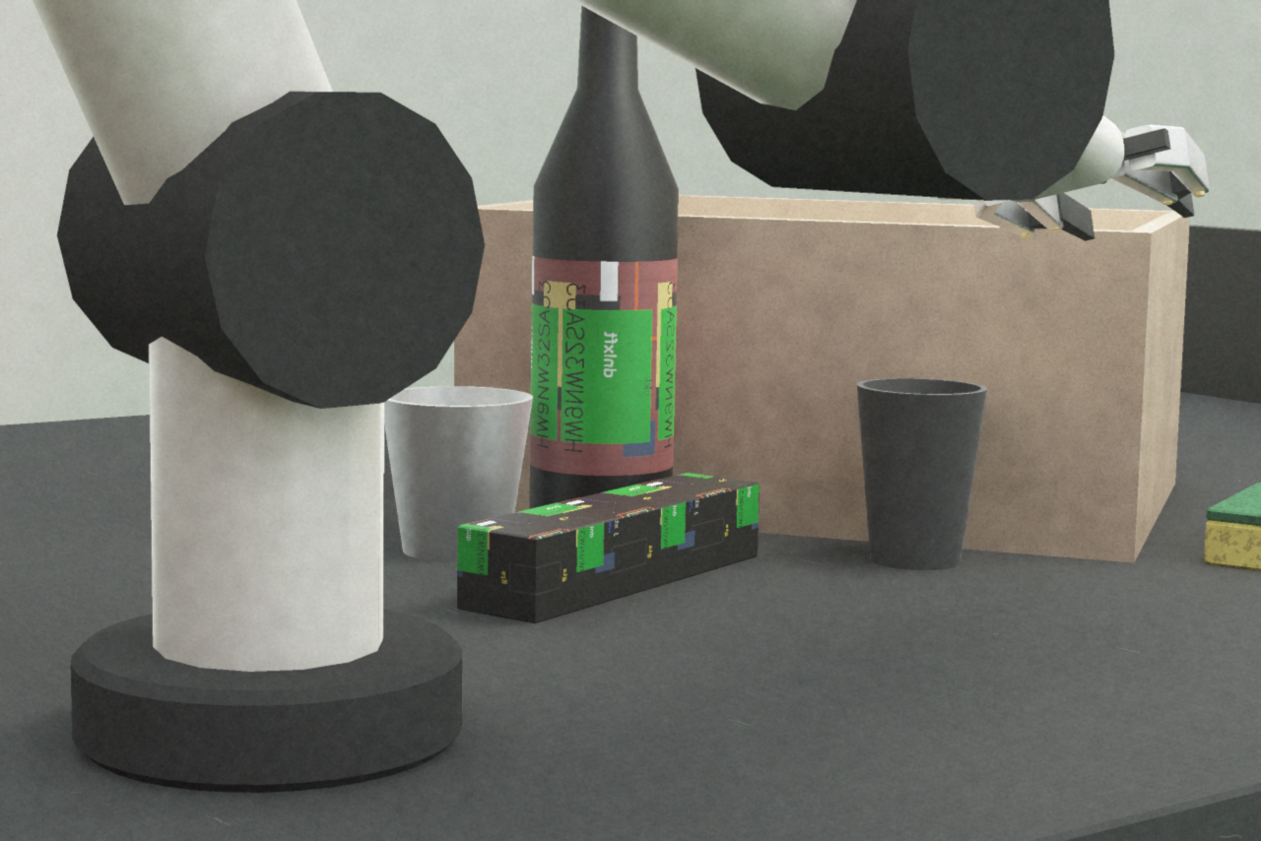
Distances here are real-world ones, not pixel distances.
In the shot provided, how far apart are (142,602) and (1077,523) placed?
47.6 cm

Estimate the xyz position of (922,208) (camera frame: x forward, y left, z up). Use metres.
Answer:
(1.395, -0.185, 0.135)

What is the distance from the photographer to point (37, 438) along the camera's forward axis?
147.2 cm

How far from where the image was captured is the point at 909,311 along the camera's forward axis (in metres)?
1.154

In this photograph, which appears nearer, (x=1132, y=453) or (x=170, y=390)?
(x=170, y=390)

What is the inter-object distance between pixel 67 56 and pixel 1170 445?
80.2 centimetres

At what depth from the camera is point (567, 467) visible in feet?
3.721

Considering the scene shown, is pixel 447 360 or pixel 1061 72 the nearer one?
pixel 1061 72

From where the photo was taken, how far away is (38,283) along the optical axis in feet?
17.606

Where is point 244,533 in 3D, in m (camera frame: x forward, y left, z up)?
(0.746, 0.131, -0.038)

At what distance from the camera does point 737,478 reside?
3.924 feet

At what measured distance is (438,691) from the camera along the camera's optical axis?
0.767 metres

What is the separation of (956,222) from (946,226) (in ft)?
0.828

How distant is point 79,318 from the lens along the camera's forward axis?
208.78 inches

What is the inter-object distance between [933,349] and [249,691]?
1.728 ft

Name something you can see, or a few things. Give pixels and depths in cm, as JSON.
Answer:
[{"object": "cup", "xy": [918, 468], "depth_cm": 109.3}]

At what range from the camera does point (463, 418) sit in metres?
1.085
